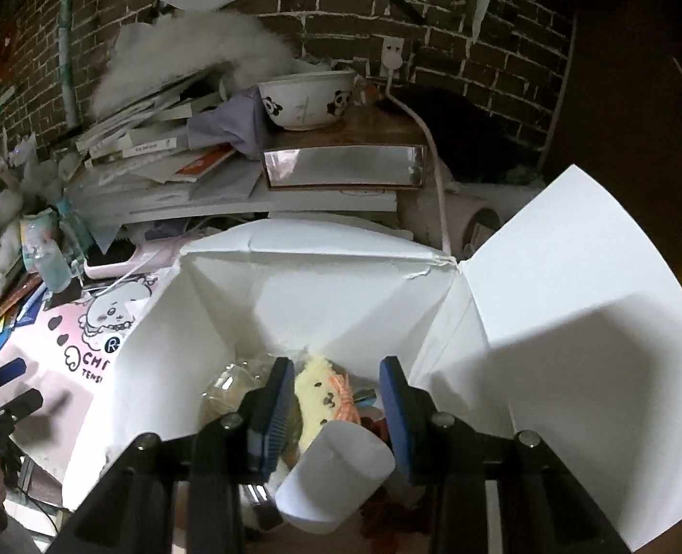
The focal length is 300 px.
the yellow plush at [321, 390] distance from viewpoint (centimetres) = 16.7
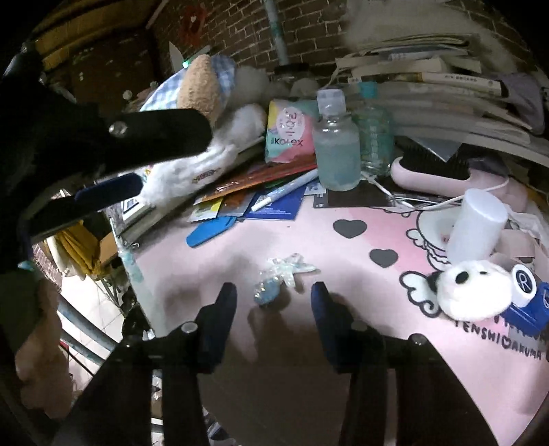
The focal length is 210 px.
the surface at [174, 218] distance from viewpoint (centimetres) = 24.5
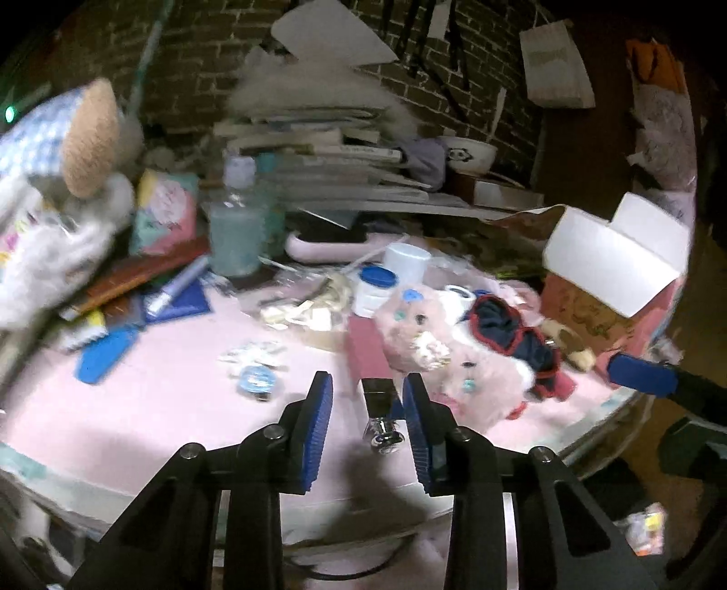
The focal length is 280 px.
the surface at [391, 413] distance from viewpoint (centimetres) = 11.9
